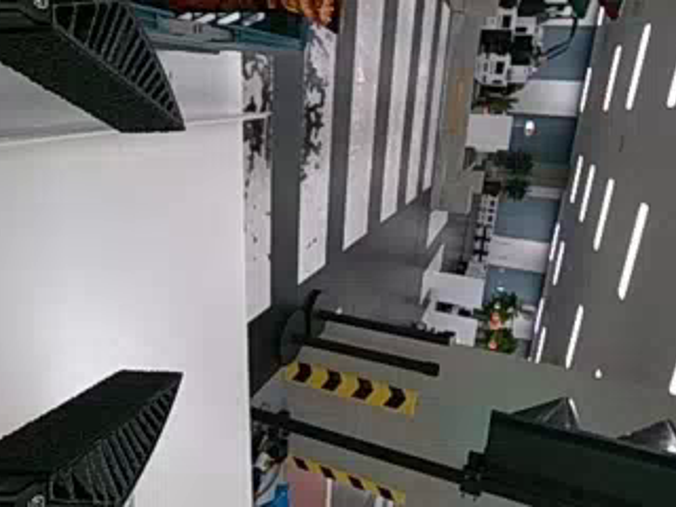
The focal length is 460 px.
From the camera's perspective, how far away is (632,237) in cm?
586.1

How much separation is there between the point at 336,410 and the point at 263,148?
1.580 m

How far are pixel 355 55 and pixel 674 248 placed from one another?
12.124ft

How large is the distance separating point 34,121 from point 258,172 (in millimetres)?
1787

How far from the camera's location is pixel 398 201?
4.729 metres

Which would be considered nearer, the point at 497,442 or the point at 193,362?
the point at 193,362

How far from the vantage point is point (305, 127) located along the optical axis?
2487 mm

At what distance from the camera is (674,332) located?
13.215ft

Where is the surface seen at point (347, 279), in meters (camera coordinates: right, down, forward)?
(0.076, 0.208, 3.617)

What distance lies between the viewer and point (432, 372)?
94.66 inches

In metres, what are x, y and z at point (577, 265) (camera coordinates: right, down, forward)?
(4.925, 0.240, 9.285)

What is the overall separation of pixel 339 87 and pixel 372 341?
1728 millimetres

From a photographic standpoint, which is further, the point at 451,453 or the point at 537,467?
the point at 451,453

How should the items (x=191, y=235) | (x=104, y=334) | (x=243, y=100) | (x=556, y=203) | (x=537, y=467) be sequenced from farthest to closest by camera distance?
(x=556, y=203), (x=243, y=100), (x=537, y=467), (x=191, y=235), (x=104, y=334)

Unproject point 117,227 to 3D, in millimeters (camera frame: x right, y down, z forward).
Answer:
(-218, -26, 455)

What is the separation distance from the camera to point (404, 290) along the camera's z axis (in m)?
5.879

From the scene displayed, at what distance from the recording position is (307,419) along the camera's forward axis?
2801mm

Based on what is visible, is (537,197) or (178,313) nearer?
(178,313)

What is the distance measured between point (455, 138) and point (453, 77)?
914mm

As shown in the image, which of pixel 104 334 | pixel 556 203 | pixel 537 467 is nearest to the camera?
pixel 104 334

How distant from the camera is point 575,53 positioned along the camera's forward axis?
13.072 meters

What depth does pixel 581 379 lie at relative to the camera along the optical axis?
2792mm

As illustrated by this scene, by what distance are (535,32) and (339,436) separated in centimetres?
921.7
